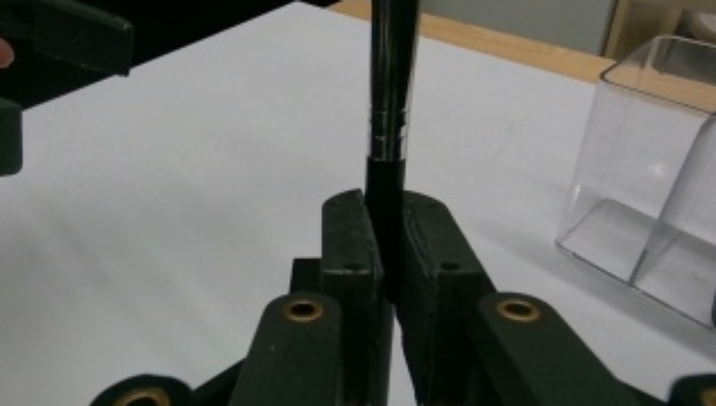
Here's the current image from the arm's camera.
Estimate the distance that separates the thin dark brush at (390, 100) and point (118, 277). Give it in centimetres. Reply in plain English. Straight line: 24.7 cm.
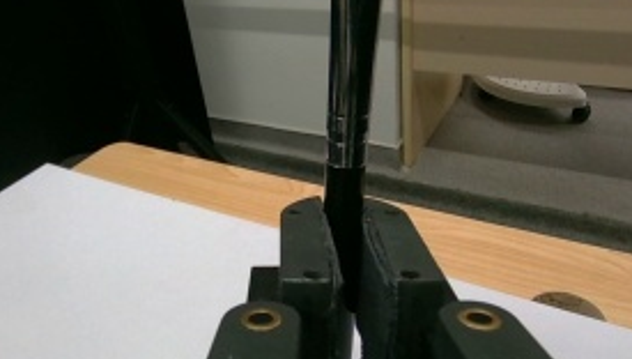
Estimate the distance that separates point (132, 261) and point (51, 189). Give it in centimetres. Reply in plain English. Straight line: 17.8 cm.
